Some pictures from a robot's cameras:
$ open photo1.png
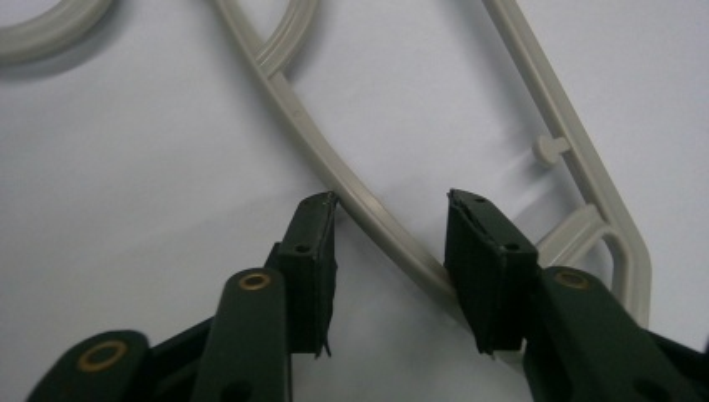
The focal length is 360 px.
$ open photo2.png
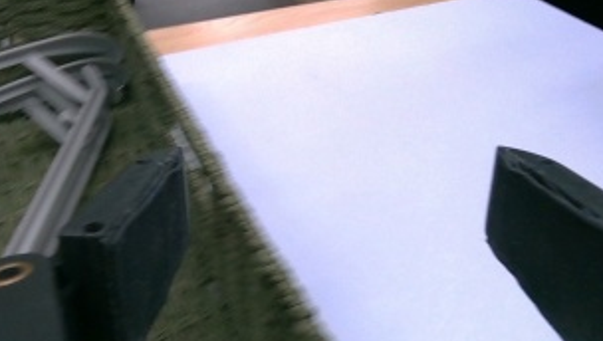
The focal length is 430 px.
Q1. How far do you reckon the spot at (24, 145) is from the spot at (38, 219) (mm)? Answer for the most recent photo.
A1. 100 millimetres

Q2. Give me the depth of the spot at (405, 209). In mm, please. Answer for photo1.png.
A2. 127 millimetres

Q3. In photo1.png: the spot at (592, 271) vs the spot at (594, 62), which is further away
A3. The spot at (594, 62)

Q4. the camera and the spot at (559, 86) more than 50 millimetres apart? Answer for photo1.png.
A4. Yes

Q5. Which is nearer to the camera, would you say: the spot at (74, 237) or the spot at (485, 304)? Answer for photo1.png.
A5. The spot at (485, 304)

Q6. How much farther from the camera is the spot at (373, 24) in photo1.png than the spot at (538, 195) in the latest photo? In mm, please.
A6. 56 millimetres

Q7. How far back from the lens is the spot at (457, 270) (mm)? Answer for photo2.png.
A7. 291 millimetres

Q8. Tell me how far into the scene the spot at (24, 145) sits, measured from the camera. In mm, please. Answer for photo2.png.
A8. 319 millimetres

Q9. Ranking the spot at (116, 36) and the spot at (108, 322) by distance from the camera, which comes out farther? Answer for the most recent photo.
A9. The spot at (116, 36)

